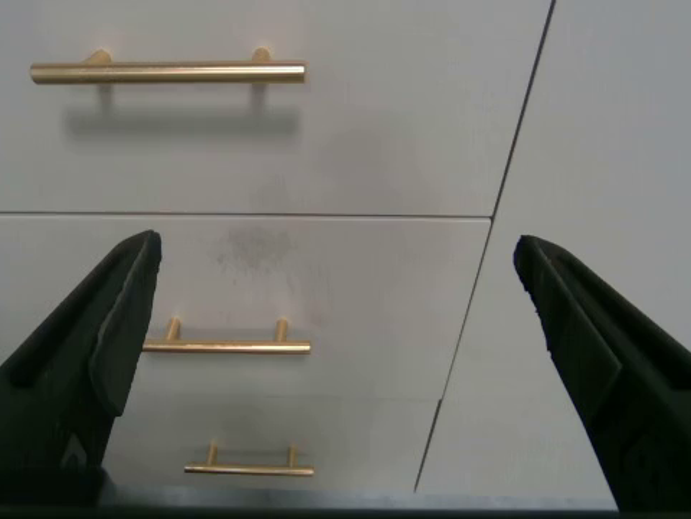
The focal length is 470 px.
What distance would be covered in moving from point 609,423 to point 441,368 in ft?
1.295

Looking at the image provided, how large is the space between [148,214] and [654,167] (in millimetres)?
355

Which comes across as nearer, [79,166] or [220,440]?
[79,166]

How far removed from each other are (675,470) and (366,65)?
250mm

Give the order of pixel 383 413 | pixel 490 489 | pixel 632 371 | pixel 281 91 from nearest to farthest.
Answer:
1. pixel 632 371
2. pixel 281 91
3. pixel 383 413
4. pixel 490 489

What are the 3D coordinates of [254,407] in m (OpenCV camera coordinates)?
(-0.101, 0.163, 0.513)

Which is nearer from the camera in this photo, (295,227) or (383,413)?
(295,227)

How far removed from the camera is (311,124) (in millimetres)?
296

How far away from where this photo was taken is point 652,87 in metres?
0.298

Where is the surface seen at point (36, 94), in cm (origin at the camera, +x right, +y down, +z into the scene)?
(-18.7, -10.0, 26.9)

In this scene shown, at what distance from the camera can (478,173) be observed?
33.0 centimetres

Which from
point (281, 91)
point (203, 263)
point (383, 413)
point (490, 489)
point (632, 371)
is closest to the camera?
point (632, 371)

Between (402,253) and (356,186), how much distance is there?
7.3cm

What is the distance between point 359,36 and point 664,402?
0.241 m

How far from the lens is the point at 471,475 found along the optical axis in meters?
0.653

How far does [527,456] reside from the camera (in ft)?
2.050

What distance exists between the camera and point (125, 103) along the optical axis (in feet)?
0.910

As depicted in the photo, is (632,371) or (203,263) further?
(203,263)

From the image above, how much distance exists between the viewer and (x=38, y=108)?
27.5 centimetres

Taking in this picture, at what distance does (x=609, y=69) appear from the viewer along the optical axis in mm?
288

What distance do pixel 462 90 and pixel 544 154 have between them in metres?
0.078

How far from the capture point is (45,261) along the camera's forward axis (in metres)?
0.357

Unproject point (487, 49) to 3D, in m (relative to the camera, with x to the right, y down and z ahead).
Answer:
(0.080, -0.120, 0.275)
